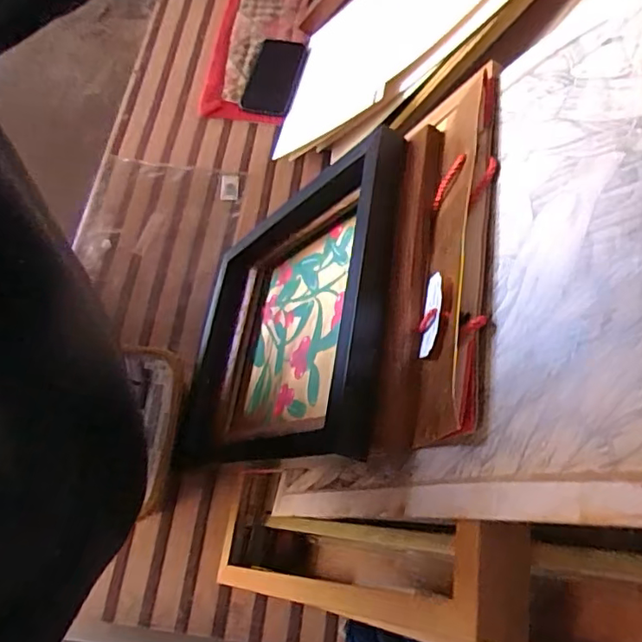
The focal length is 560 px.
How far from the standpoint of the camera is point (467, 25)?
596mm

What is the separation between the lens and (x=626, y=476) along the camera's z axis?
25.3 centimetres

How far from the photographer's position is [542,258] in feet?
1.127

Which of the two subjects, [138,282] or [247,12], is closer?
[138,282]

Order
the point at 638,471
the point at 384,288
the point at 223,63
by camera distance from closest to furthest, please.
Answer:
the point at 638,471
the point at 384,288
the point at 223,63

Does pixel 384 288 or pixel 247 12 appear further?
pixel 247 12

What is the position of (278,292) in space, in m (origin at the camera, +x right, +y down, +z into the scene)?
(-0.055, -0.037, 0.714)

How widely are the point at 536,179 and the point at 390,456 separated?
0.719 feet

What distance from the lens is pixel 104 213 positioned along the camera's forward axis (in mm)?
817

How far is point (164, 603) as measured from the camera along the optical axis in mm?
615

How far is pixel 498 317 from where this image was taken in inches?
14.04

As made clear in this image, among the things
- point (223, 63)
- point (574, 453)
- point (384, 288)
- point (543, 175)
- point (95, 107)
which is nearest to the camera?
point (574, 453)

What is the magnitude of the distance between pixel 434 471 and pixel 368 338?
0.139 meters

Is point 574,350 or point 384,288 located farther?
point 384,288

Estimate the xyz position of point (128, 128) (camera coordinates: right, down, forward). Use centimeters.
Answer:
(-30.1, -30.1, 87.0)

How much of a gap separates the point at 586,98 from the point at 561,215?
3.25 inches

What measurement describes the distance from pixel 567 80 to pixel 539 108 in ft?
0.080

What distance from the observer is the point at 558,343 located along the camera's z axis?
0.309m

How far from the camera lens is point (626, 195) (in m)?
0.307

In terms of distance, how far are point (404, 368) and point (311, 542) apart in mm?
288

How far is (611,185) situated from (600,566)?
209 millimetres

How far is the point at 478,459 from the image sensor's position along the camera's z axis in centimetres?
33.0

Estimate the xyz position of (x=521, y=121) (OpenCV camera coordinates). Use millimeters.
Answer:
(145, -145, 405)
